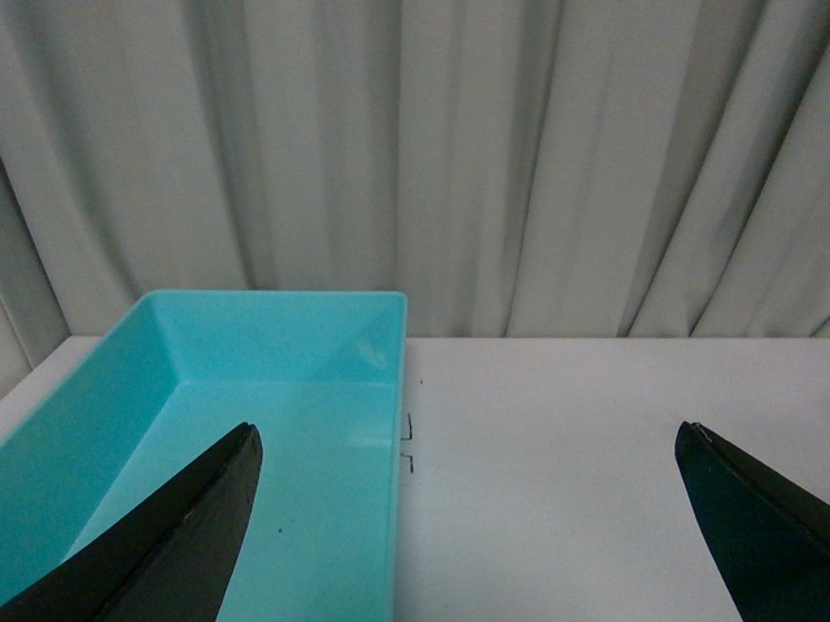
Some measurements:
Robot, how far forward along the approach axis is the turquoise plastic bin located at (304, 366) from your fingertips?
Approximately 34.1 centimetres

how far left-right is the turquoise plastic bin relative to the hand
Left: 11.7 centimetres

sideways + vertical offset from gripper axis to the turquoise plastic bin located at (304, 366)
Left: 11.7 centimetres, then down: 22.6 centimetres

